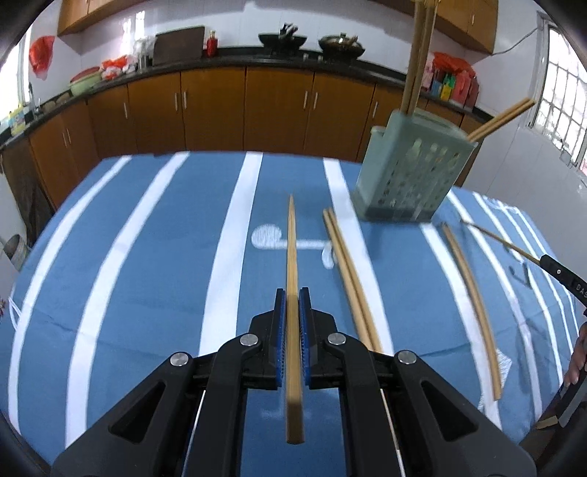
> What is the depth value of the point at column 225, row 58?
approx. 1014 millimeters
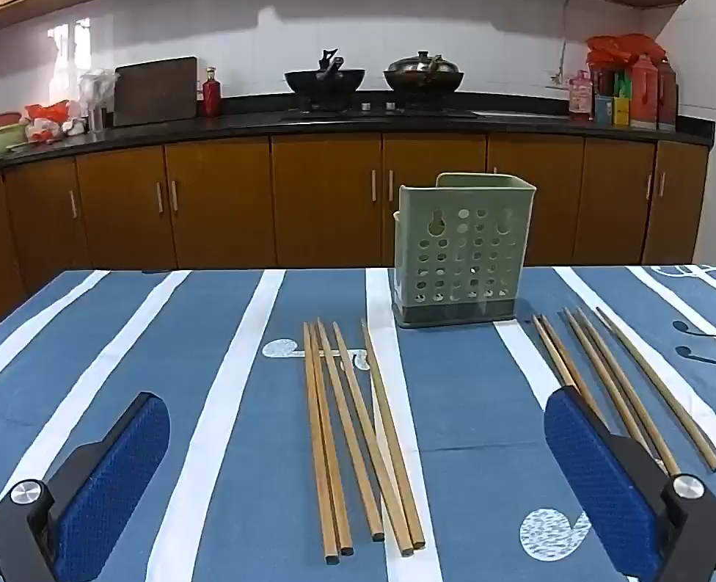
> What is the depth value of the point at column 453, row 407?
approx. 336 millimeters
